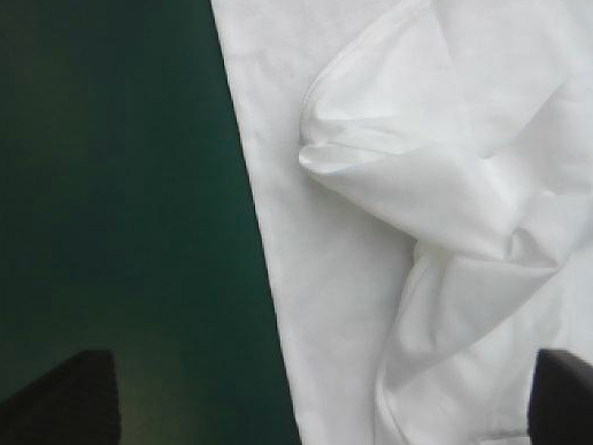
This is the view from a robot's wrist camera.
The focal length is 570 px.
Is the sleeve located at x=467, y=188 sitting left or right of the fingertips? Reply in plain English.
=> The answer is right.
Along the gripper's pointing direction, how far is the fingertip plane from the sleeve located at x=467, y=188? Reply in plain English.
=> 140 millimetres in the pointing direction.
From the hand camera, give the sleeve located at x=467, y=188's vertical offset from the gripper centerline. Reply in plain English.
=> Around 5 millimetres up, I think.
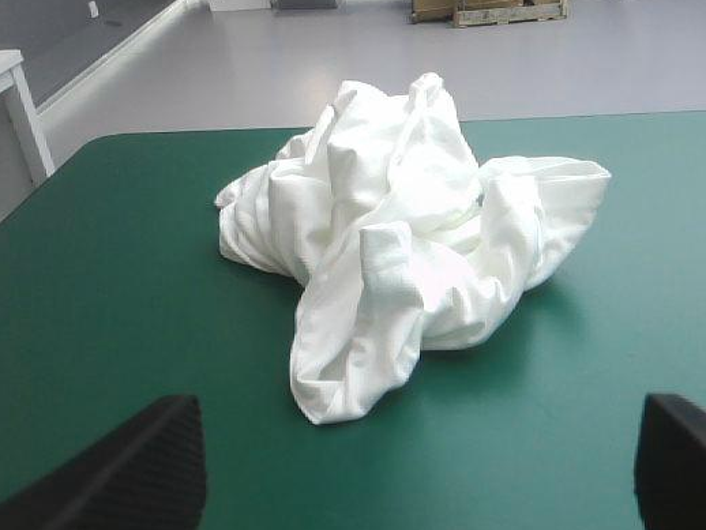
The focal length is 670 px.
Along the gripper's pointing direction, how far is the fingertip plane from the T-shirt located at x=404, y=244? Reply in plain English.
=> 202 millimetres in the pointing direction.
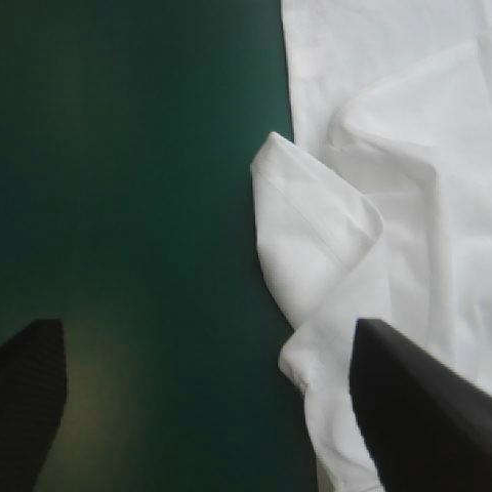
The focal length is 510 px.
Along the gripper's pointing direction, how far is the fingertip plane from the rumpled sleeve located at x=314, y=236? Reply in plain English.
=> 169 millimetres in the pointing direction.
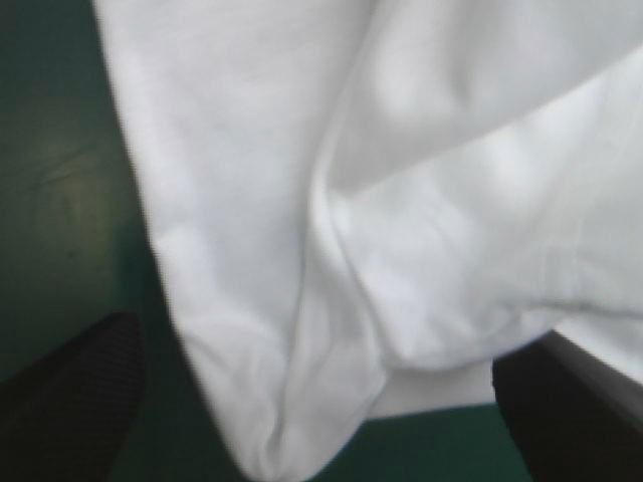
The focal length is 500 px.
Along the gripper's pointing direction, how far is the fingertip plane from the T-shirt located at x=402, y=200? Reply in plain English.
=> 8 millimetres in the pointing direction.
